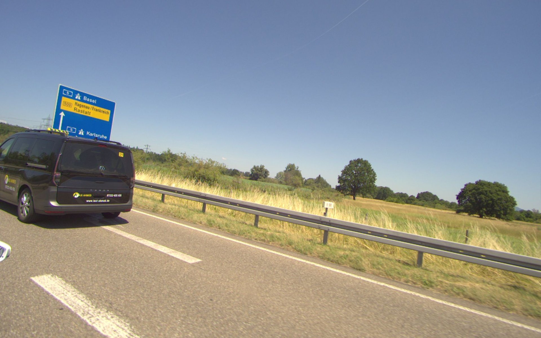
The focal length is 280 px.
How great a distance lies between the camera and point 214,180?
138 feet

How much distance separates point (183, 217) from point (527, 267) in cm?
759

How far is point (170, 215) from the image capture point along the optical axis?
824 centimetres

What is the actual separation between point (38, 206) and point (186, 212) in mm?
3797

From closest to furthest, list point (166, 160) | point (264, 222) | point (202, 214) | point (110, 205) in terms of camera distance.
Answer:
1. point (110, 205)
2. point (202, 214)
3. point (264, 222)
4. point (166, 160)

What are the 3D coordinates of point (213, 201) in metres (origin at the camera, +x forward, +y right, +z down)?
(8.37, -1.75, 0.72)

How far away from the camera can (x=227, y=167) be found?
151 feet

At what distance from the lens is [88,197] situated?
15.6 feet

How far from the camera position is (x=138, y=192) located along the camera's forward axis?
5.45m

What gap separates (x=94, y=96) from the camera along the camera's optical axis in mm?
17959

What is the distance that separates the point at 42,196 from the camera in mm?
5175

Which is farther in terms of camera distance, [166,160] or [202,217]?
[166,160]

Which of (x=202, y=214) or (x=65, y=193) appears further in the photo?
(x=202, y=214)

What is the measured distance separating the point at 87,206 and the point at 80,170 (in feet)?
2.01

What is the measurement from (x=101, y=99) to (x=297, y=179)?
56.7 metres

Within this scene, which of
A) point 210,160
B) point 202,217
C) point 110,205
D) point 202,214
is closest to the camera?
point 110,205

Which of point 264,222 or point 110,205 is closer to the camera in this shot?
point 110,205

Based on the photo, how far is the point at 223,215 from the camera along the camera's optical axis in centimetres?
896

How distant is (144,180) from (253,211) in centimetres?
299

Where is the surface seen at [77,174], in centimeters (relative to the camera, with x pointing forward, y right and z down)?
(469, -328, -4)

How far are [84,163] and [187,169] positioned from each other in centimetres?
3798

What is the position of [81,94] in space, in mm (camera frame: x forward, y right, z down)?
(17360, -11857, -4943)

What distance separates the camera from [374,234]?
5997mm
